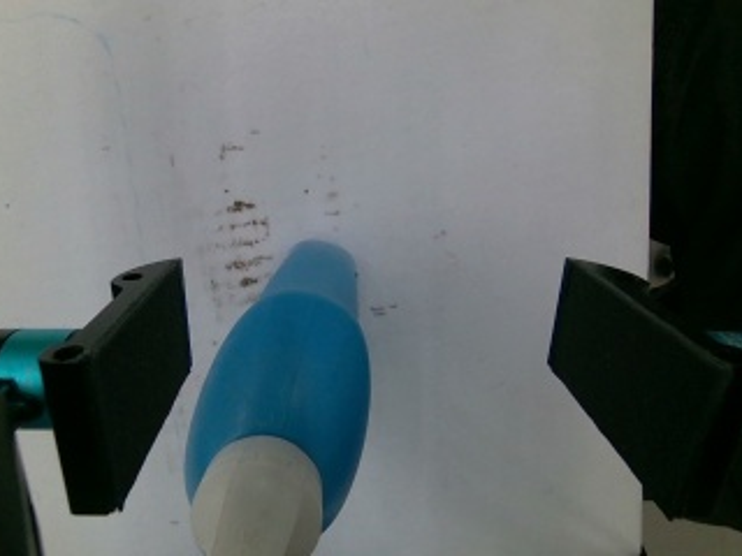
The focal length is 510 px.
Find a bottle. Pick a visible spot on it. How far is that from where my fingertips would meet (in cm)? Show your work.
Where the fingertips would meet: pixel (369, 311), depth: about 11.4 cm
Bottle: pixel (281, 413), depth: about 14.0 cm
Ahead = object depth - fingertip depth = 14.0 - 11.4 = 2.6 cm
Right of the fingertips: about -2.2 cm
Down from the fingertips: about 3.0 cm
Straight-line distance = sqrt(ahead^2 + right^2 + down^2) = sqrt(2.6^2 + (-2.2)^2 + 3.0^2) = 4.5 cm
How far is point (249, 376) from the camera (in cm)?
14.9
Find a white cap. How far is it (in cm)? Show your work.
Location: (256, 513)
Opposite edges: (195, 495), (321, 495)
Span in pixels = 321 - 195 = 126 px
True span: about 3.2 cm
Distance = focal length * true span / span in pixels = 510 * 3.2 / 126 = 13.0 cm
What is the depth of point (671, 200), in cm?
35.9
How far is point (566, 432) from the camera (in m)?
0.32
